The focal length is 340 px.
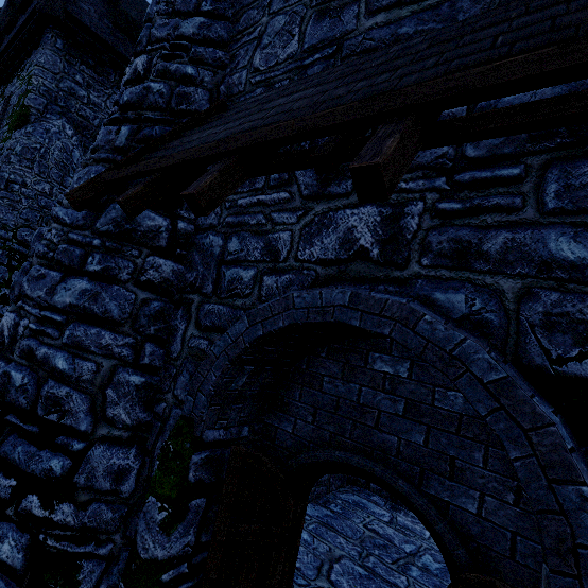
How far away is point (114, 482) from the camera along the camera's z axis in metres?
3.69

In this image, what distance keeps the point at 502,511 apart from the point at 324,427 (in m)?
1.68

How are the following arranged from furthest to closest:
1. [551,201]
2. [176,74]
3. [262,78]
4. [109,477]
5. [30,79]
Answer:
1. [30,79]
2. [176,74]
3. [262,78]
4. [109,477]
5. [551,201]

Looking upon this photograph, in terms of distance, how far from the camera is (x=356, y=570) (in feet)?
21.0

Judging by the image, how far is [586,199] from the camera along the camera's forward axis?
2.07 m

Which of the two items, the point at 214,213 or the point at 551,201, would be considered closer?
the point at 551,201

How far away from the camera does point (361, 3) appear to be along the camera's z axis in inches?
137

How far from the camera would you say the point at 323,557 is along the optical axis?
21.4ft

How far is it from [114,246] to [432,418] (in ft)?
13.2

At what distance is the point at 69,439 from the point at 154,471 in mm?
1078

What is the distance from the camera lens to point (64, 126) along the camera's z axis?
1314 cm

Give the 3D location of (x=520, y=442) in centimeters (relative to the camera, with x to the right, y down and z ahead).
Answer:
(125, 82, 193)

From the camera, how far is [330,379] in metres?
3.87

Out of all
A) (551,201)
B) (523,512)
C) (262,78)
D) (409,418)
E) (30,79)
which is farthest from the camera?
(30,79)

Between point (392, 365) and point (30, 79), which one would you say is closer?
point (392, 365)

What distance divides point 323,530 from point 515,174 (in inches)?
311

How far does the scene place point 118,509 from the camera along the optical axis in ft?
11.9

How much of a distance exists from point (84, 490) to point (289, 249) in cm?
336

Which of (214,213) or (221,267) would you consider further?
(214,213)

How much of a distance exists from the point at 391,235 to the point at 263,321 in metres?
1.36

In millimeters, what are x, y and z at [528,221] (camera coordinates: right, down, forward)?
(1489, -466, 2216)

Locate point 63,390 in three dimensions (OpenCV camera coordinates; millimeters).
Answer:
(-2587, 1072, 3726)

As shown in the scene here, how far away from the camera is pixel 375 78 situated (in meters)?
2.41
